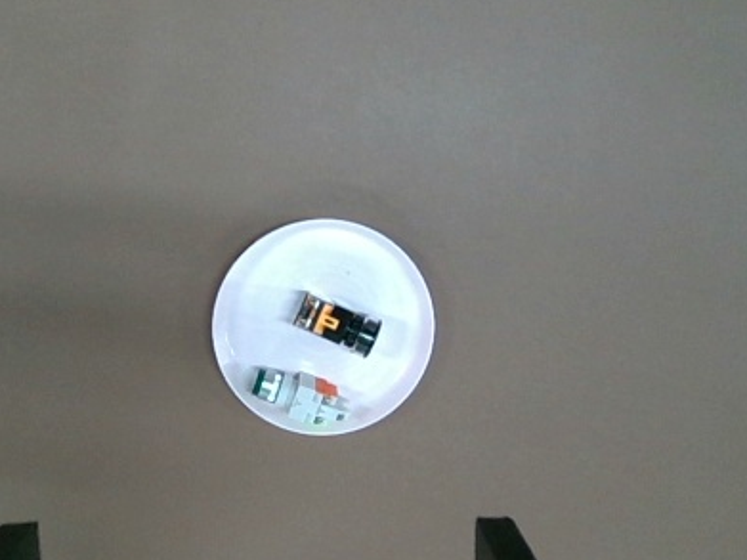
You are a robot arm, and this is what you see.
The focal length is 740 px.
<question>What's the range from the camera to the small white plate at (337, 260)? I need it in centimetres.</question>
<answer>62.0 cm</answer>
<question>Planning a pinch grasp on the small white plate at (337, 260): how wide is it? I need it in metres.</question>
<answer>0.186 m</answer>
